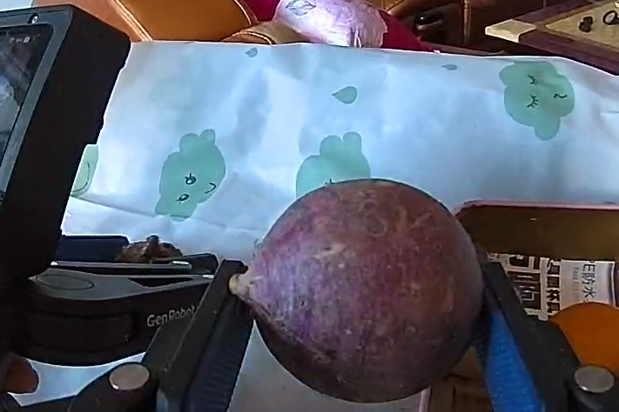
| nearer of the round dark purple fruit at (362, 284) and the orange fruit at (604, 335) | The round dark purple fruit. |
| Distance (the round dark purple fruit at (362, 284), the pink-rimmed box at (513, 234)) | 14.7 centimetres. |
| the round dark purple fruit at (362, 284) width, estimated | 4.5 centimetres. |
